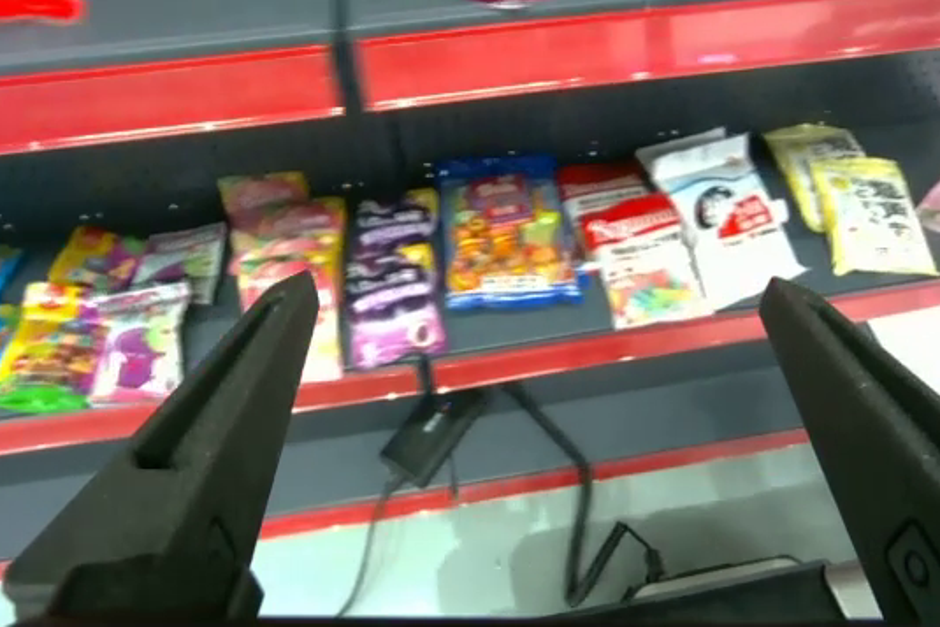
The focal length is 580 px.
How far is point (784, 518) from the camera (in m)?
1.07
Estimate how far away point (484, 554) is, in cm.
102.8
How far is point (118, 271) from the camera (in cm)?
75.8
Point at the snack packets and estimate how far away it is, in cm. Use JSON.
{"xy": [501, 232], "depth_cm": 74.2}
